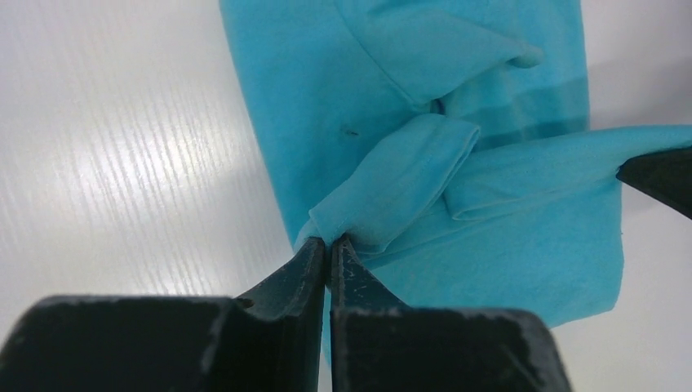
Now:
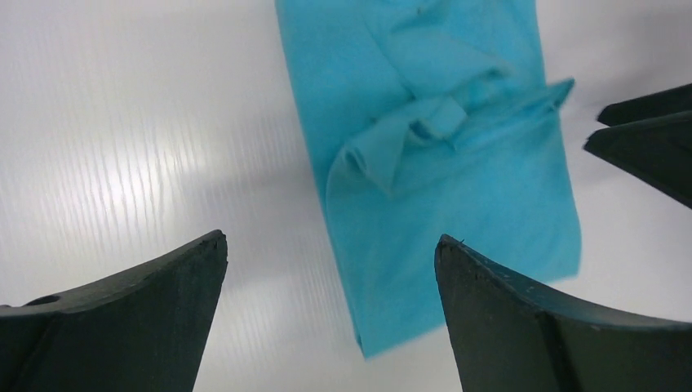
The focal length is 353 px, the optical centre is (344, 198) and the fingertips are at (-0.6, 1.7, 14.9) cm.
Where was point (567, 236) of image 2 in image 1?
[604, 275]
